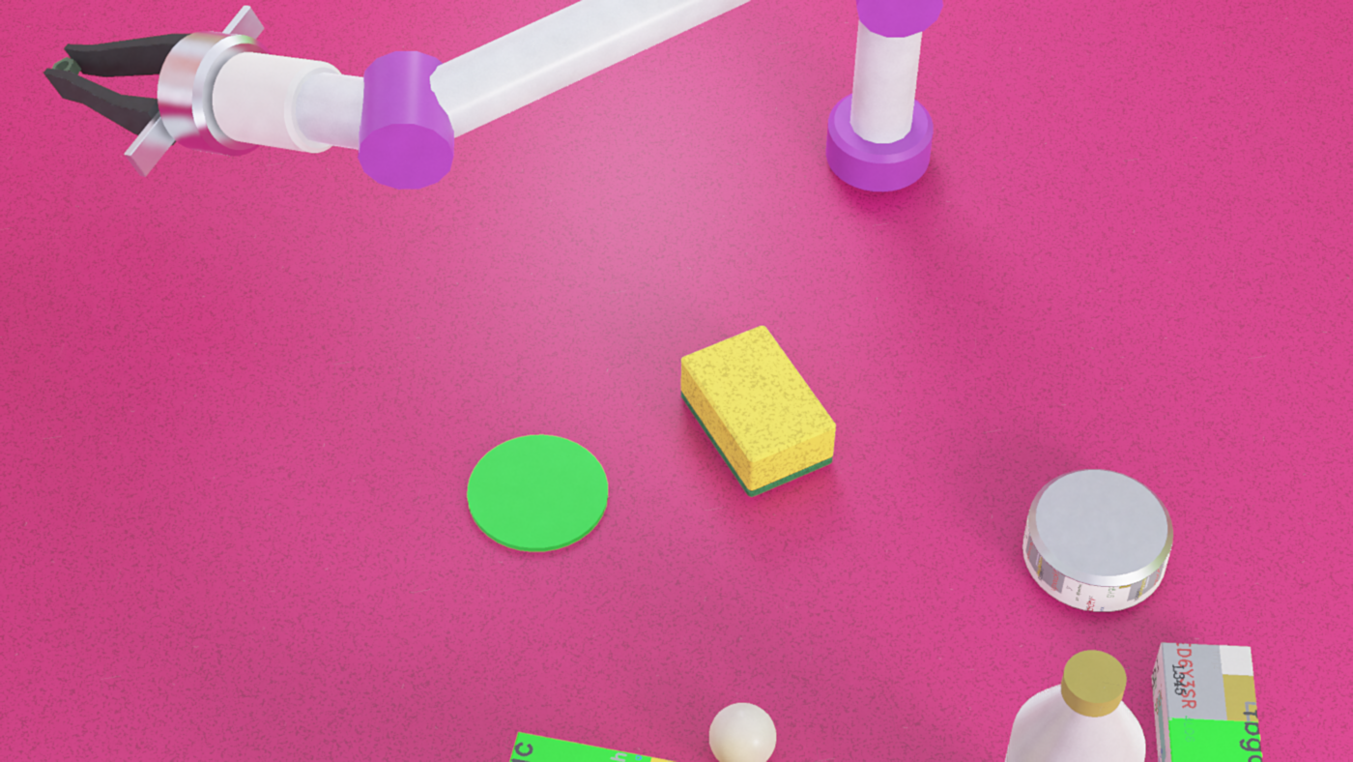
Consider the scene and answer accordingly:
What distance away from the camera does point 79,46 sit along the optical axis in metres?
1.595

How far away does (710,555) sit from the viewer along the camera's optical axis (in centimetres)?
148.9

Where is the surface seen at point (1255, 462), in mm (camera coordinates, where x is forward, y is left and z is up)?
(1535, -357, -50)

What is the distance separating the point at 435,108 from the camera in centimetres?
140.4

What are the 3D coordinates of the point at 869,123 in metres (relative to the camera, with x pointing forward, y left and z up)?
(1.646, -0.127, 0.170)

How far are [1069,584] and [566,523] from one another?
0.984 feet

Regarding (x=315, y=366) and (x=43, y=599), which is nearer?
(x=43, y=599)

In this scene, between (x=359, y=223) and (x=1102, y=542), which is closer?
(x=1102, y=542)

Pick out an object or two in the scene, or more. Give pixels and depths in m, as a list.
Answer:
- coaster (537, 493): 1.512 m
- sponge (757, 411): 1.509 m

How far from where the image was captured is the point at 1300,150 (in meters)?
1.704

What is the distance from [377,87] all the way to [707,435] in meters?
0.305

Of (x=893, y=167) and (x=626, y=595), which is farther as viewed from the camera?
(x=893, y=167)

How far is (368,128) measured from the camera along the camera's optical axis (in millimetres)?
1397

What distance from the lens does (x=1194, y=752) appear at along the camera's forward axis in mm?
1363

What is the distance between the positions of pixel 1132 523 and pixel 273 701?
1.670ft

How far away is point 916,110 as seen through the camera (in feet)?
5.500

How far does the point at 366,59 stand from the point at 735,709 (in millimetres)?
607

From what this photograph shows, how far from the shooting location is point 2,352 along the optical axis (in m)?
1.584
